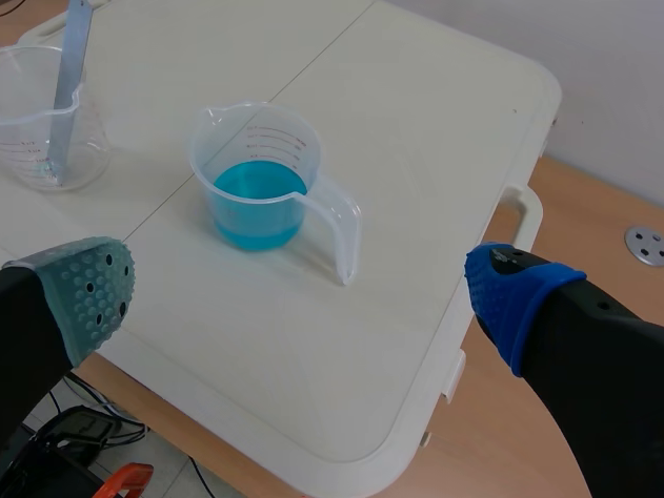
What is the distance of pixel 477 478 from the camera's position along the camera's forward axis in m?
0.459

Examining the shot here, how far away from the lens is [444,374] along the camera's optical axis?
29.5cm

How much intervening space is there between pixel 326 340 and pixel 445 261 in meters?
0.122

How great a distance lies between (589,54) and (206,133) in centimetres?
59.1

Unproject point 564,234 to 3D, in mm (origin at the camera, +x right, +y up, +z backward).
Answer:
(376, 23, -656)

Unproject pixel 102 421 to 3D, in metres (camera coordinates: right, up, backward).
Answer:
(-0.297, -0.224, -0.532)

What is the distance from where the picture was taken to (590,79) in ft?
2.018

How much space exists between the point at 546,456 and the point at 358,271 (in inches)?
13.81

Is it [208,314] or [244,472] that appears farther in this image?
[244,472]

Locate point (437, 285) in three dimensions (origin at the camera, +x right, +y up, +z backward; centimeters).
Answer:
(8.5, -2.9, -33.2)

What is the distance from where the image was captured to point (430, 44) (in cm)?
50.0

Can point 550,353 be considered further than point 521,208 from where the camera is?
No

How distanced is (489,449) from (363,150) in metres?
0.372

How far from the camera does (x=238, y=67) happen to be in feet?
1.476

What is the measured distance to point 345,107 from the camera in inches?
16.99

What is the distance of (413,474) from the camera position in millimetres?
456

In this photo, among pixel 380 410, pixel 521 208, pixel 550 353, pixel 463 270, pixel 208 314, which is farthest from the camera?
pixel 521 208

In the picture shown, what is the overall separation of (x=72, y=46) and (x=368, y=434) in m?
0.348

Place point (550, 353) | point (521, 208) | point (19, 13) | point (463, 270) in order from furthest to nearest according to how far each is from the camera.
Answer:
point (19, 13) > point (521, 208) > point (463, 270) > point (550, 353)

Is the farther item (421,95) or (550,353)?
(421,95)

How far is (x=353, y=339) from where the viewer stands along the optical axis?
0.304 metres

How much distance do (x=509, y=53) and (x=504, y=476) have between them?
20.00 inches

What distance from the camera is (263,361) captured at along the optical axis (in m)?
0.290
